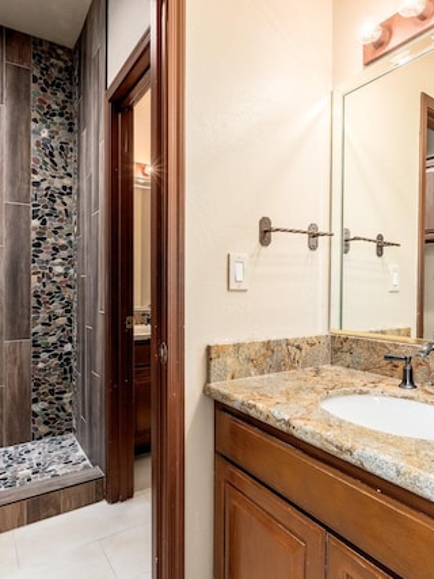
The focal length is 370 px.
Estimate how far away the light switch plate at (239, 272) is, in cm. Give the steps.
Edges: (238, 253), (237, 291)
Actual size ≈ 12.8 cm
Size in pixels = √((238 − 237)² + (291 − 253)²) = 38 px
Distance from the camera = focal length × actual size ÷ size in pixels = 370 × 12.8 ÷ 38 = 124.6 cm
